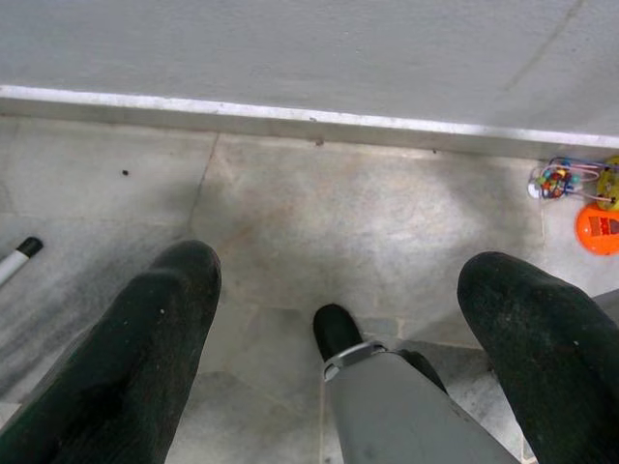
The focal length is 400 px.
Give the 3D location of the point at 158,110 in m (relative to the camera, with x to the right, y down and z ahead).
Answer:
(-0.245, -0.192, 0.622)

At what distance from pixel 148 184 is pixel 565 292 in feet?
2.302

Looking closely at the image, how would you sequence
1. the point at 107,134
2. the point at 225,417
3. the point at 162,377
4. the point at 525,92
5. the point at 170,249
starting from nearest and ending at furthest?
the point at 162,377
the point at 170,249
the point at 525,92
the point at 225,417
the point at 107,134

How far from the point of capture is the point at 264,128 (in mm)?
653

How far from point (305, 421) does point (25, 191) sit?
24.32 inches

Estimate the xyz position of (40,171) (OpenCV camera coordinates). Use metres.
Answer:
(-0.477, -0.105, 0.684)

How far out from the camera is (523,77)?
45.0 centimetres

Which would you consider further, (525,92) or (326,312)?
(326,312)

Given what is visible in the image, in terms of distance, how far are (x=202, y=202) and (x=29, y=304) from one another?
33.2 centimetres

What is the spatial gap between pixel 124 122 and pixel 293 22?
42.5cm

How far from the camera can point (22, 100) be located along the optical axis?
2.064 ft

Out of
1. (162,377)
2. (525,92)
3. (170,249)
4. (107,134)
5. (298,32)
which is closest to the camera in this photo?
(162,377)

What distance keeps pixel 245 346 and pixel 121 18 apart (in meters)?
0.488

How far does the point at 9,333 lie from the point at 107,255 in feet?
0.653

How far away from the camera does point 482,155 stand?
2.230 feet

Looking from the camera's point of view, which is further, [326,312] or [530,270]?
[326,312]

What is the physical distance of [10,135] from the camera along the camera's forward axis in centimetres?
69.2

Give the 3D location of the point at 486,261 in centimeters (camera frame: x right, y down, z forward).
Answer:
(4.2, 0.7, 9.5)

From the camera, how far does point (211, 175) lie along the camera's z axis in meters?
0.685

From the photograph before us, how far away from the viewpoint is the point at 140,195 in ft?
2.238

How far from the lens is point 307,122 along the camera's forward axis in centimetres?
61.5

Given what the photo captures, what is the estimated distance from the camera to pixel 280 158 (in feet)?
2.247
